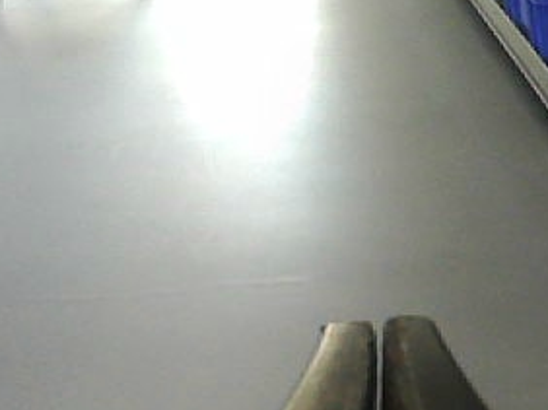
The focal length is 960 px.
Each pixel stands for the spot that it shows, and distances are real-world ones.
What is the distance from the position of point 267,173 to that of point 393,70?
60.7 cm

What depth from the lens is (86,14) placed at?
3129 mm

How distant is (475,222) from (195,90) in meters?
0.95

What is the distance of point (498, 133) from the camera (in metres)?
2.16

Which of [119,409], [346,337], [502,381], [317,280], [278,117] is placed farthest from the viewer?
[278,117]

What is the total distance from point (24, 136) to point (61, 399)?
1023mm

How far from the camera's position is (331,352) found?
11.4 centimetres

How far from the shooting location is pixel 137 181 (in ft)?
7.41

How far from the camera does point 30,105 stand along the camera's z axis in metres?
2.67

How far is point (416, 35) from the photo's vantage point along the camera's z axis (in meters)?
2.71

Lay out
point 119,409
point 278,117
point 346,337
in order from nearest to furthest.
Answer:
point 346,337, point 119,409, point 278,117

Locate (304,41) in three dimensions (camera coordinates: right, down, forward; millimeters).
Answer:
(86, -469, 2748)

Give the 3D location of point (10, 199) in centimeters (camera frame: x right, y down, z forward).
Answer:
(-58.1, -1.6, 222.7)

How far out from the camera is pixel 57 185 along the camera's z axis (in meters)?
2.26

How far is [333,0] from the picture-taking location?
3.02m

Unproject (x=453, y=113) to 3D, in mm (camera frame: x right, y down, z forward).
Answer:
(429, -218, 2264)

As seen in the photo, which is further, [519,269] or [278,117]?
[278,117]

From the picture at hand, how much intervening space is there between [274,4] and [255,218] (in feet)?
4.22

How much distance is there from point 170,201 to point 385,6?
123.4 cm

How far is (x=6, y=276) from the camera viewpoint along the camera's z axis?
1955mm

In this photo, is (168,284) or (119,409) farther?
(168,284)

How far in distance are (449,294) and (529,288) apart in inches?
5.53

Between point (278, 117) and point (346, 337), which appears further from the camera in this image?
point (278, 117)
